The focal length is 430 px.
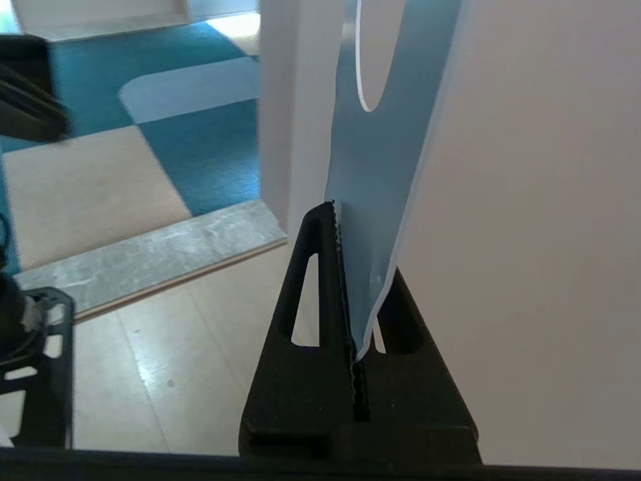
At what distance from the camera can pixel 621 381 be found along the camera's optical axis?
288 millimetres

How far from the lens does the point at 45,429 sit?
426 millimetres

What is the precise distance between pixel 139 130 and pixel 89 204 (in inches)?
18.94

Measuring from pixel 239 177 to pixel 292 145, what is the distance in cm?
59.9

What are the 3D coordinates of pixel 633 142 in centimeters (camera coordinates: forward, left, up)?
(25.6, -18.0, 5.6)

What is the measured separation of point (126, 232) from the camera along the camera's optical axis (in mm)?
1356

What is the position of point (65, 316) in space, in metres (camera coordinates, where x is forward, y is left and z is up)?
(0.524, 0.323, -0.096)

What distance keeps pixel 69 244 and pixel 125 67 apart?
50.83 inches

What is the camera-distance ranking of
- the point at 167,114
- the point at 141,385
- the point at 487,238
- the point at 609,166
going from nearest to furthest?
the point at 609,166 < the point at 487,238 < the point at 141,385 < the point at 167,114

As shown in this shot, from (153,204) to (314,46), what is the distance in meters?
0.917

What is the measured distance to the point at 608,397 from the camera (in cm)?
30.0

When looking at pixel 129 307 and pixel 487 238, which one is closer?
pixel 487 238

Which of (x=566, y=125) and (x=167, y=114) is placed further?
(x=167, y=114)

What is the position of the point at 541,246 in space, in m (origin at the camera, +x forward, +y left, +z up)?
(0.335, -0.167, -0.005)

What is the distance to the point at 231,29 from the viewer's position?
2604 millimetres

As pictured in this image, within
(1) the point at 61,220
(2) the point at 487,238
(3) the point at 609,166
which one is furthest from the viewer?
(1) the point at 61,220

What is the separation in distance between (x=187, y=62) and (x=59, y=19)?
829 millimetres

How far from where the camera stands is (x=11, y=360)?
45.9cm

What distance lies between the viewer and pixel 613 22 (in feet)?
0.839

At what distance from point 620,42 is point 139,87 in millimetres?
2166

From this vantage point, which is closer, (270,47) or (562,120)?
(562,120)

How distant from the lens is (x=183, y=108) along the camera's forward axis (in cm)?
191.9

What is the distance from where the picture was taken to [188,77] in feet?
6.991
